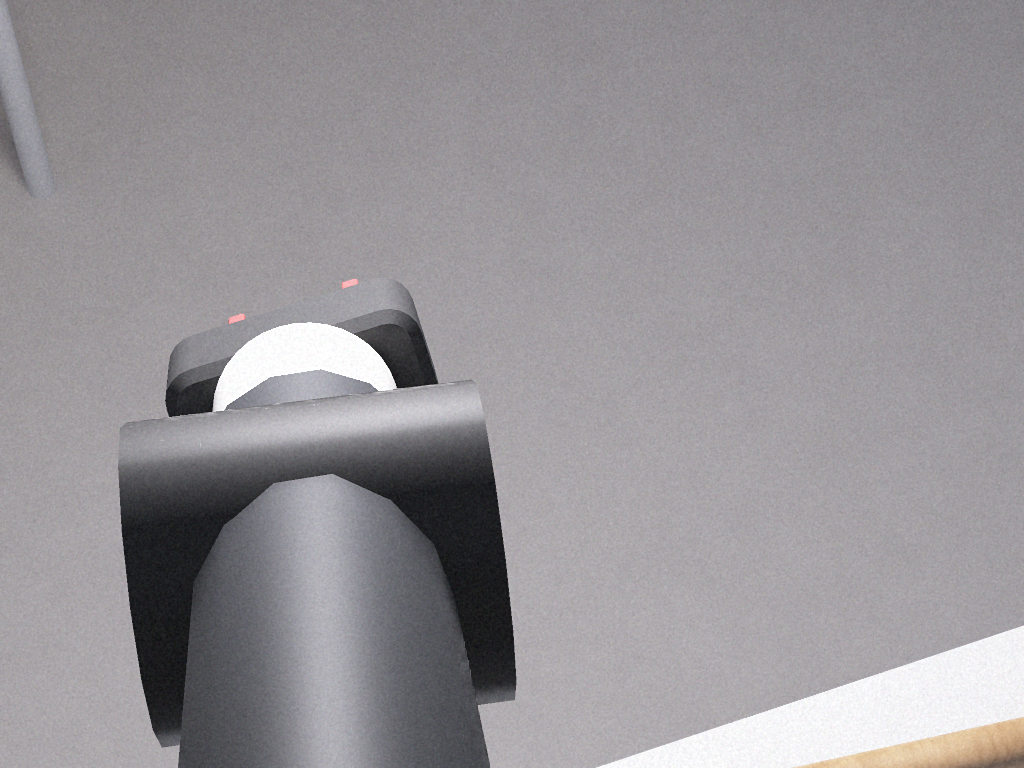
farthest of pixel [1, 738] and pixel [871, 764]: Pixel [1, 738].
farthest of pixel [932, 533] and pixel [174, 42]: Pixel [174, 42].
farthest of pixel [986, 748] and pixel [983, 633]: Pixel [983, 633].
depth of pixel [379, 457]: 2 feet.
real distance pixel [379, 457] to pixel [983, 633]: 5 feet.
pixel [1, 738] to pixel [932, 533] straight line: 3 feet.
